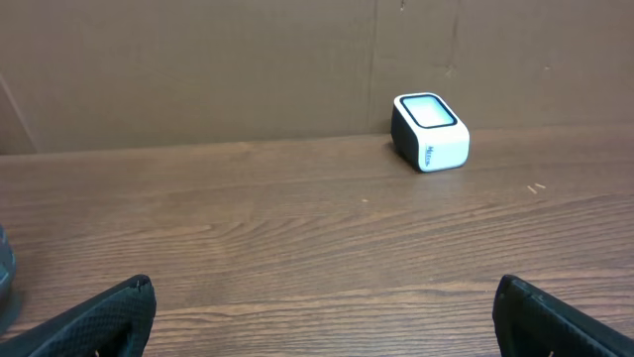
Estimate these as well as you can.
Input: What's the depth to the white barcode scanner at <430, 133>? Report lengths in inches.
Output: 18.9 in
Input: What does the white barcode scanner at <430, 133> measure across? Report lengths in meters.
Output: 0.121 m
